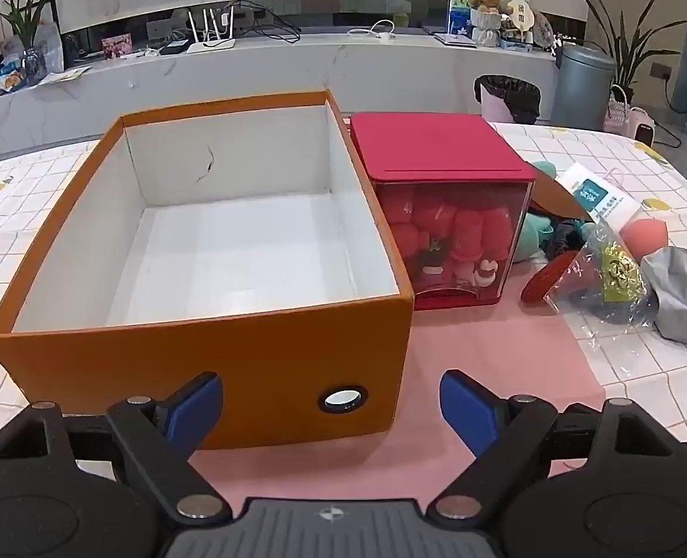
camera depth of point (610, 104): 1.569 m.
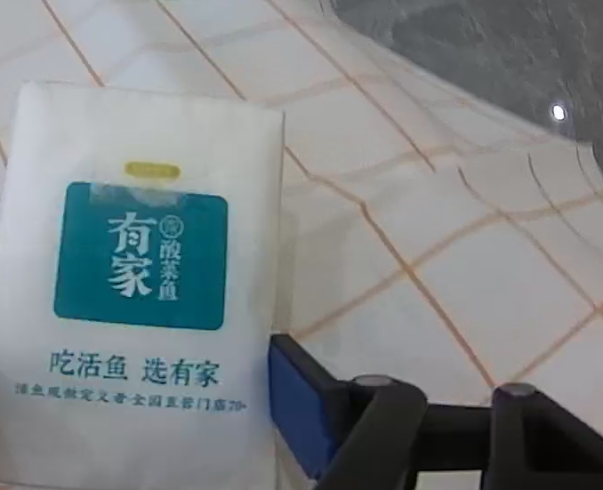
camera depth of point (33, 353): 0.127 m.
